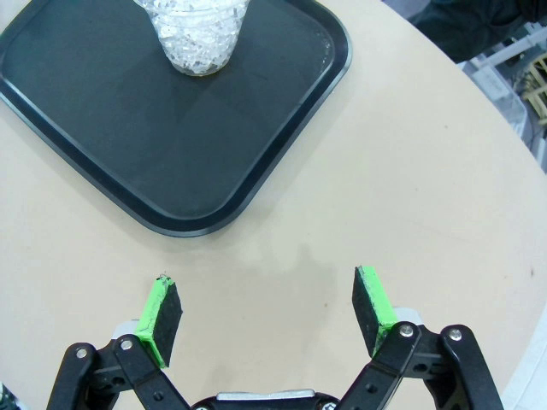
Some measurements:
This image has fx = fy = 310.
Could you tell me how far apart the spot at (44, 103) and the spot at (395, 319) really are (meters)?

0.333

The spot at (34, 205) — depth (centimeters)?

22.4

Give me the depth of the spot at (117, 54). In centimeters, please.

25.1

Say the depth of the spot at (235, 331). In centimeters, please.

23.6

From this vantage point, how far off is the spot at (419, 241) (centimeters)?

27.1

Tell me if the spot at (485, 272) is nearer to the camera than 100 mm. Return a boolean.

False

